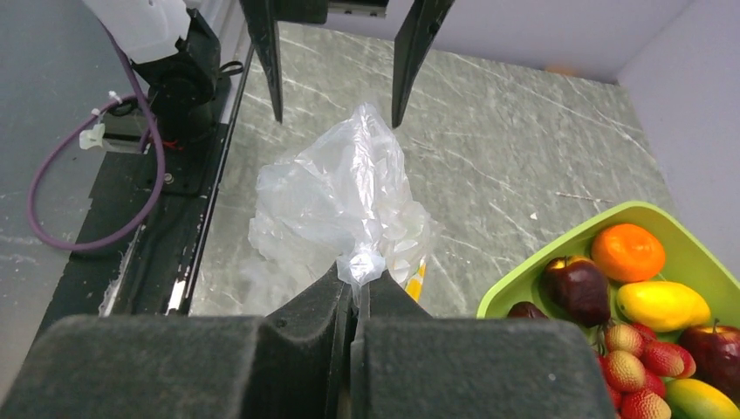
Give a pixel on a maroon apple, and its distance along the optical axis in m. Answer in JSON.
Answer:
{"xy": [576, 290], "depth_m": 0.430}

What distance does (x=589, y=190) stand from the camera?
1.955 ft

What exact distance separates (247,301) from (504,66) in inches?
23.65

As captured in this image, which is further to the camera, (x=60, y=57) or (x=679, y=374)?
(x=60, y=57)

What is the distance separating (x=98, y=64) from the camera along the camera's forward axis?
512 millimetres

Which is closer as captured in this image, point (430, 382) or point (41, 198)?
point (430, 382)

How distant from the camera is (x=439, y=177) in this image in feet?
1.79

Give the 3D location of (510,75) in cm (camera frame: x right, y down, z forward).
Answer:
(24.6, -24.3, 69.2)

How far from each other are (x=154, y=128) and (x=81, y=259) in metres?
0.16

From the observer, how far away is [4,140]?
0.44m

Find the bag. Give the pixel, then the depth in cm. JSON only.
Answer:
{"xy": [362, 262], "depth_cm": 11.7}

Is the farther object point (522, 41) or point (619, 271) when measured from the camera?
point (522, 41)

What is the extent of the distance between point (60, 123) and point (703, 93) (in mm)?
926

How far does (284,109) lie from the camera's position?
1.795 ft

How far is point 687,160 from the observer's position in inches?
24.10

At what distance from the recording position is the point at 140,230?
41.9 centimetres

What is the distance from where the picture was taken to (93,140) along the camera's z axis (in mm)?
455

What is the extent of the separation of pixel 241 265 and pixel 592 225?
0.42 metres

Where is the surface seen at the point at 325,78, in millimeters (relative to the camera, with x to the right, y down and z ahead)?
(-80, -201, 591)
